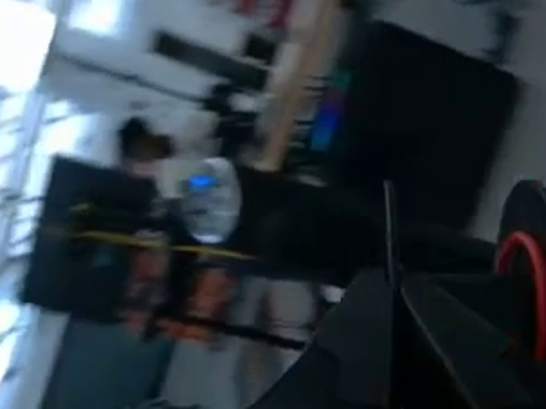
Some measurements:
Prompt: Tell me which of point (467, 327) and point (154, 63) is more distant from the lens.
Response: point (154, 63)

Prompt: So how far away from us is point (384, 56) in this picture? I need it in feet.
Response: 6.2

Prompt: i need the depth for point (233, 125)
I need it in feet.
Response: 8.9

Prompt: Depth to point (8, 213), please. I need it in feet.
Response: 14.4

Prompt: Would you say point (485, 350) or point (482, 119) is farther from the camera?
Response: point (482, 119)

